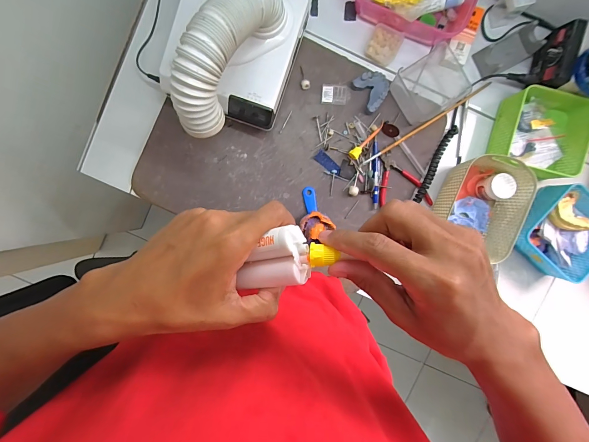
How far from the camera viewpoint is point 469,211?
53.6cm

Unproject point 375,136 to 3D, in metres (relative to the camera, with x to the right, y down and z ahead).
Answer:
(0.147, -0.154, 0.535)

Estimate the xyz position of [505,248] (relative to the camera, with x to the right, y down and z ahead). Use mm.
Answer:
(356, 47, 498)

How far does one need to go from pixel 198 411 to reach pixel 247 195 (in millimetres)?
393

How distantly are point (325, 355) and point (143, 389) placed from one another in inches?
7.11

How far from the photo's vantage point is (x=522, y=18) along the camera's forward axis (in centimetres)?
49.7

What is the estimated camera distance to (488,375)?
208 millimetres

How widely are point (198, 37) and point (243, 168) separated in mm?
232

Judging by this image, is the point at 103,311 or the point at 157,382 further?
the point at 157,382

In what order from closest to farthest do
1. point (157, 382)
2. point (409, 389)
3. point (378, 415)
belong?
point (157, 382) < point (378, 415) < point (409, 389)

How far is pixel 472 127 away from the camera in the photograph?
0.584m

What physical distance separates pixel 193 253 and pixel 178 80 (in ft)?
0.843

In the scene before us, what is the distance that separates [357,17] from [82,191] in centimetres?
83.1

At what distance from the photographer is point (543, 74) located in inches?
18.82

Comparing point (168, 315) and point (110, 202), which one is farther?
point (110, 202)

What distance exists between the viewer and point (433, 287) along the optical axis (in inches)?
6.54

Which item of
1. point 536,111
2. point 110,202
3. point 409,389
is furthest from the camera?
point 409,389

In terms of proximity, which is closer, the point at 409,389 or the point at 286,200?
the point at 286,200

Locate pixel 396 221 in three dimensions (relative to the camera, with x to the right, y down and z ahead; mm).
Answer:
(64, 0, 185)

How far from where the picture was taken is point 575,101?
1.640 feet

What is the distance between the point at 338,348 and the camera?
0.344 meters

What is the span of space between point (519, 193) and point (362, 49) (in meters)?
0.363

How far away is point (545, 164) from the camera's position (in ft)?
1.722
